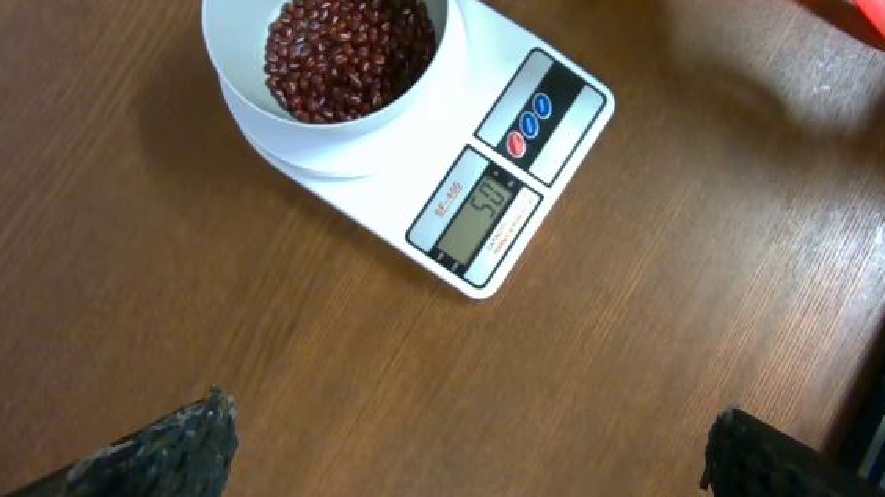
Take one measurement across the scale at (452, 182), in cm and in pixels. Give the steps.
True size ≈ 15.2 cm
Edges: (342, 213), (482, 4)
Apparent size = sqrt((482 - 342)^2 + (213 - 4)^2) = 252 px
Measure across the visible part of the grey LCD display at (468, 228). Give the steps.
True size ≈ 5.1 cm
Edges: (451, 255), (499, 184)
Apparent size = sqrt((499 - 451)^2 + (255 - 184)^2) = 86 px
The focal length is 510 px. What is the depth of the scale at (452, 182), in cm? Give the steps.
Depth = focal length * true size / apparent size = 510 * 15.2 / 252 = 30.8 cm
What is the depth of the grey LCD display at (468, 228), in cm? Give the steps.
Depth = focal length * true size / apparent size = 510 * 5.1 / 86 = 30.2 cm
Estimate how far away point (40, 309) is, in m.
0.313
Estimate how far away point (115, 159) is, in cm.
32.4
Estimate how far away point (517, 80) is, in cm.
30.6
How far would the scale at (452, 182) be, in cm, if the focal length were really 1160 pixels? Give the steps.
Depth = focal length * true size / apparent size = 1160 * 15.2 / 252 = 70.0 cm
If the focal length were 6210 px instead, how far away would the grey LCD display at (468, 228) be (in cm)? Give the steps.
Depth = focal length * true size / apparent size = 6210 * 5.1 / 86 = 368.3 cm
